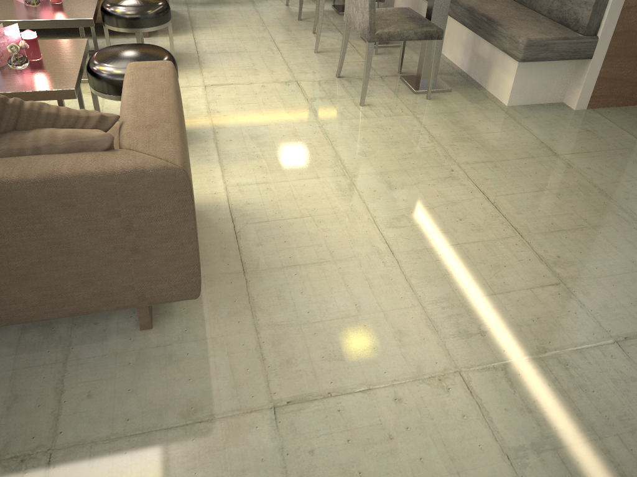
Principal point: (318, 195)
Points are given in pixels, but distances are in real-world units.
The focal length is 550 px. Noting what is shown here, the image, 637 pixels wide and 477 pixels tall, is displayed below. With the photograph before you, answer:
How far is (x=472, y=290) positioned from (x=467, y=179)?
0.79 meters

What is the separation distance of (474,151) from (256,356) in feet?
5.67

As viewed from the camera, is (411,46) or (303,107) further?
(411,46)

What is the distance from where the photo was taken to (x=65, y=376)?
1.63 metres

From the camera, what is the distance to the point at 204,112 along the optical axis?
10.3 ft

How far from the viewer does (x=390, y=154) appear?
9.29 feet

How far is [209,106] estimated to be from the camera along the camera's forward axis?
10.5ft

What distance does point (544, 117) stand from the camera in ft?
10.8

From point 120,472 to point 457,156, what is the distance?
6.92ft

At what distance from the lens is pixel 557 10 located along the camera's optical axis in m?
3.34

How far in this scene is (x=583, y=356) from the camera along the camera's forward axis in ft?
5.86

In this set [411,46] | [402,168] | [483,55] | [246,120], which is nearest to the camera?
[402,168]

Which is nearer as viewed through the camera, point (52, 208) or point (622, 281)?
point (52, 208)

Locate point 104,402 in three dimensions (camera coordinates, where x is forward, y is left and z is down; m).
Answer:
(1.56, 0.61, 0.59)

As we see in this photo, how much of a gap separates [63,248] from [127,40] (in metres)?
2.95

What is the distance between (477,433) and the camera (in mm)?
1538

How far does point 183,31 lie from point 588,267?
11.1ft

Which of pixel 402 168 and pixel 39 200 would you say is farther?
pixel 402 168

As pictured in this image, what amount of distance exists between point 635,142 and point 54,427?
3100 mm

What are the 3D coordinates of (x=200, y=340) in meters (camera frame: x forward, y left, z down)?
(1.76, 0.38, 0.47)

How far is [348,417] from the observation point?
1562 millimetres

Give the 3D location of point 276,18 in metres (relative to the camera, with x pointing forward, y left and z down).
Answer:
(4.67, 0.36, -1.50)

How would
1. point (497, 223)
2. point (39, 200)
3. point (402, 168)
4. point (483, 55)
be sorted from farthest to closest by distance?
point (483, 55)
point (402, 168)
point (497, 223)
point (39, 200)
